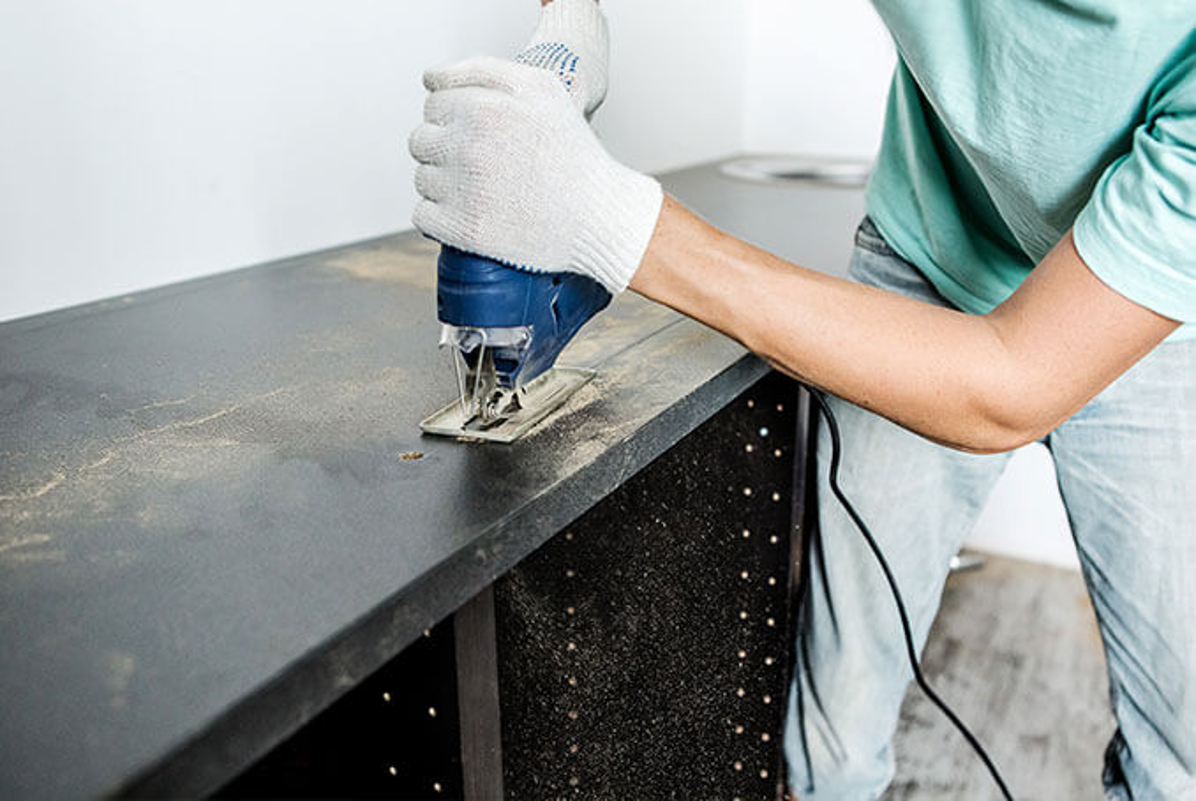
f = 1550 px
will need to grip the white knit glove at <526, 175>, how wide is it
Give it in m. Format: JSON

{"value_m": 0.102}

Compute the depth of the jigsaw in camera coordinates. Give it in m. Format: JSON

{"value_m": 0.908}

